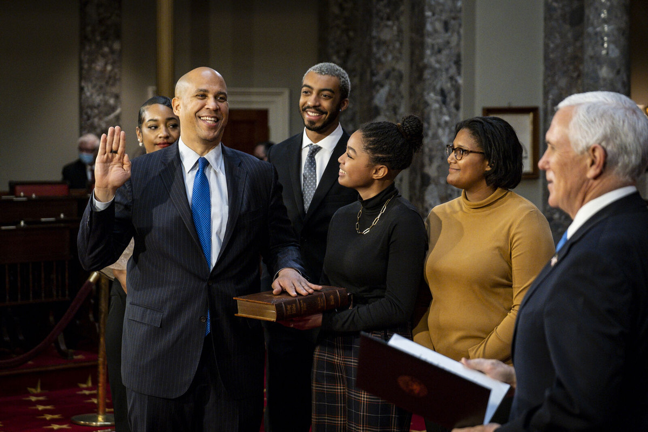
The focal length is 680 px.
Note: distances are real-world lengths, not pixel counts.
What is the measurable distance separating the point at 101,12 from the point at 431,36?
518 centimetres

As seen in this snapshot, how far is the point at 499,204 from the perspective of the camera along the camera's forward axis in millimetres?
2264

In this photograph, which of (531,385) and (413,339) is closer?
(531,385)

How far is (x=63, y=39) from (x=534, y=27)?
6.43 m

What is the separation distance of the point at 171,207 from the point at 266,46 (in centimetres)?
813

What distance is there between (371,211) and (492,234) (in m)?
0.44

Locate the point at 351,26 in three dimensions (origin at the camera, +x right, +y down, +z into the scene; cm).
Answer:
(38, -257, 924)

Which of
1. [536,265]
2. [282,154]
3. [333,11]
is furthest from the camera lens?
[333,11]

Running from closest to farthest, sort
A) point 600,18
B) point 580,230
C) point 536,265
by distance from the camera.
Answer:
point 580,230
point 536,265
point 600,18

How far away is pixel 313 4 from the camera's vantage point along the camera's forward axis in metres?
10.0

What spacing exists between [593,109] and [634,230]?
251mm

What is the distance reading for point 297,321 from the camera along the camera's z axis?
7.40 feet

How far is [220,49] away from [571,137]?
9.05 meters

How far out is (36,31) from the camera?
31.2 ft

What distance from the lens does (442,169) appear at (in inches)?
252

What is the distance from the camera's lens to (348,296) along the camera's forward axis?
229cm

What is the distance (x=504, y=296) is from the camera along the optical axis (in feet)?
7.22

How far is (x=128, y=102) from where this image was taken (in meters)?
9.51

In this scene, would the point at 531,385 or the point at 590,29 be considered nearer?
the point at 531,385

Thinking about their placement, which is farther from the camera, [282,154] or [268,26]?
[268,26]

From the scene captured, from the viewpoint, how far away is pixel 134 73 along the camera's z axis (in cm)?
957

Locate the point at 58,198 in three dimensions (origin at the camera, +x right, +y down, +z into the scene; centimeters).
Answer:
(-227, -15, 583)

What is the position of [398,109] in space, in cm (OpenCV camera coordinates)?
(83, -119, 761)
